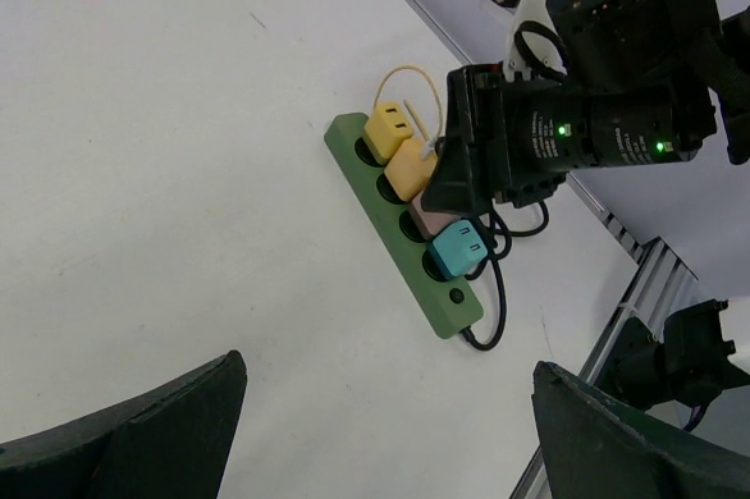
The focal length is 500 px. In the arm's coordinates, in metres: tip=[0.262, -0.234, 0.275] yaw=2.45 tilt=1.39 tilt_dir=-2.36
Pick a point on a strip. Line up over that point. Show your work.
Strip: at (407, 245)
Spot straight below the gripper: (228, 487)
Offset right in the picture ≈ 0.126 m
Offset up in the picture ≈ 0.233 m
Picture right, in the arm's axes = (cos(yaw), sin(yaw)) = (cos(2.45), sin(2.45)) = (-0.770, 0.638)
Picture up, in the arm's axes = (-sin(yaw), cos(yaw)) = (-0.638, -0.770)
Move = offset right × picture right + offset up × picture up = 0.126 × (-0.770, 0.638) + 0.233 × (-0.638, -0.770) = (-0.246, -0.099) m
Target = tip + move = (0.262, -0.234) + (-0.246, -0.099) = (0.016, -0.333) m
Distance to move = √((-0.246)² + (-0.099)²) = 0.265 m
Lined up before the move (within 0.02 m)? 0.265 ≥ 0.02, so no
